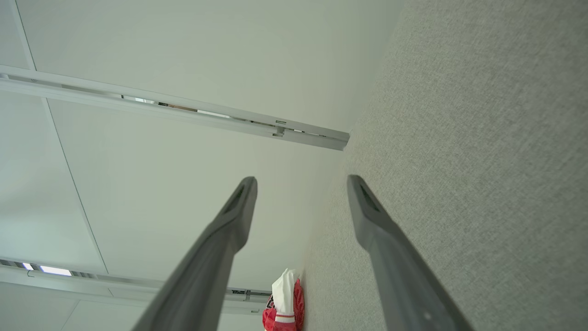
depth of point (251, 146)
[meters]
Maybe 0.814 meters.
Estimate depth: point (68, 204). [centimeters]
Somewhere near 93.3 centimeters.
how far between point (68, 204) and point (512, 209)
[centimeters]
It comes to 137.2 centimeters.
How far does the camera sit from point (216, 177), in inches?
Around 34.7 inches.
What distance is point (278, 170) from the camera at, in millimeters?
The depth is 871 millimeters.
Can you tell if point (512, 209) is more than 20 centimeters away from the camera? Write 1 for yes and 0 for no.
0
